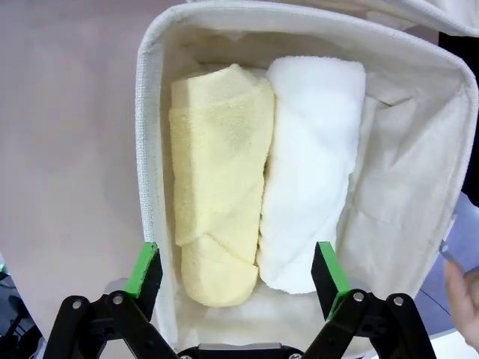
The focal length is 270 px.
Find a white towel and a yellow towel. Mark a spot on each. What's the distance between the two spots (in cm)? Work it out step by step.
White towel: pixel (310, 180), depth ≈ 19.3 cm
Yellow towel: pixel (221, 217), depth ≈ 20.8 cm
Gap in the image plane ≈ 7.2 cm
Depth gap = 20.8 - 19.3 = 1.5 cm
Straight-line distance = sqrt(gap in the image plane^2 + depth gap^2) = sqrt(7.2^2 + 1.5^2) = 7.4 cm
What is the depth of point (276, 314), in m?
0.27
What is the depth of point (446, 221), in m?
0.17
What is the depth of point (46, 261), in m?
0.32
